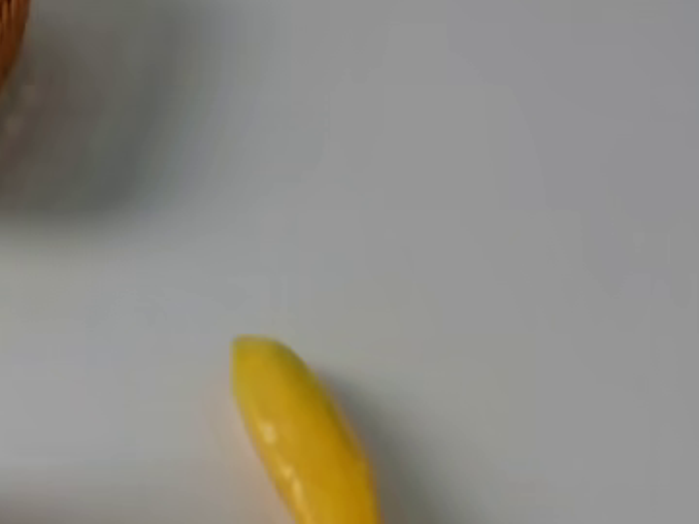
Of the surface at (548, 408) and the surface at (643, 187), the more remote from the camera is the surface at (643, 187).
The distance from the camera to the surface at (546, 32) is 0.64 meters.
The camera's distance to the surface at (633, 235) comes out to 0.53 meters.
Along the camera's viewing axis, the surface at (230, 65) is 0.60 meters out.
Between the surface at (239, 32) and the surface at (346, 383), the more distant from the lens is the surface at (239, 32).
